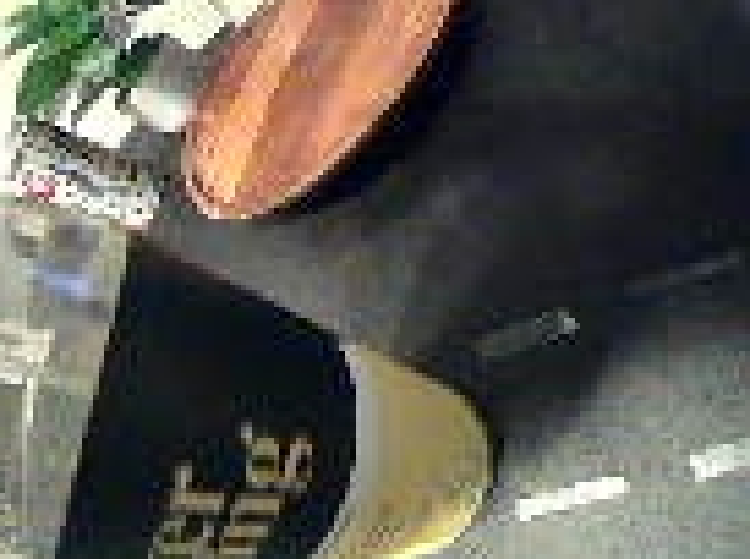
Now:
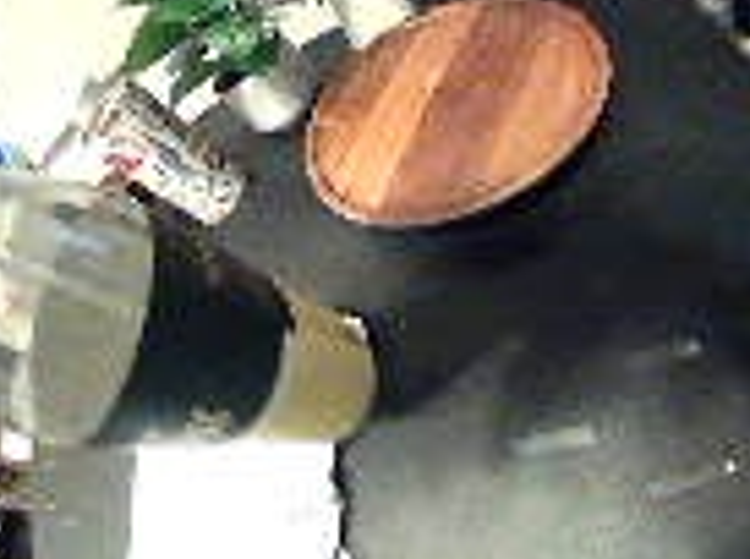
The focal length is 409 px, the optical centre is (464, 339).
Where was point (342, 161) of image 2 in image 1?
[210, 154]
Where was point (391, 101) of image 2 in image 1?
[255, 78]
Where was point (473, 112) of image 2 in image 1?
[321, 71]
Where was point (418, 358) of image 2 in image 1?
hidden
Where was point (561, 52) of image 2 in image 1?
out of view
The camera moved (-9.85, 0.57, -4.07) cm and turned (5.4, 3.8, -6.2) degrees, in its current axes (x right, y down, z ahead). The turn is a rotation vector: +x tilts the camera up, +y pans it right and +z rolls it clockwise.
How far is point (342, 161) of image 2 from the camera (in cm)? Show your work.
In image 1: (210, 154)
Lens distortion: too large to triangulate
Estimated depth ≈ 31.1 cm
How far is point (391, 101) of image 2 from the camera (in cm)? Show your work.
In image 1: (255, 78)
Lens distortion: too large to triangulate
Estimated depth ≈ 31.3 cm
